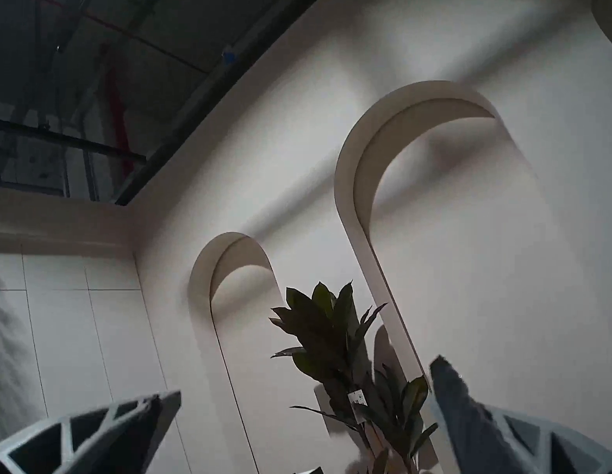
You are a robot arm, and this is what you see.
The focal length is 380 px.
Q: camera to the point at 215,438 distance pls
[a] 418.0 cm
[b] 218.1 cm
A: [b]
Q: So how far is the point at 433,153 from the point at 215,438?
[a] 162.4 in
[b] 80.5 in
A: [b]
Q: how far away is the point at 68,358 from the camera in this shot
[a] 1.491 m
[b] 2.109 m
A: [b]
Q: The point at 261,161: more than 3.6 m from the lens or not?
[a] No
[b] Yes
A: [a]
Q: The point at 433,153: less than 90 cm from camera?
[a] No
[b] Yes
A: [a]
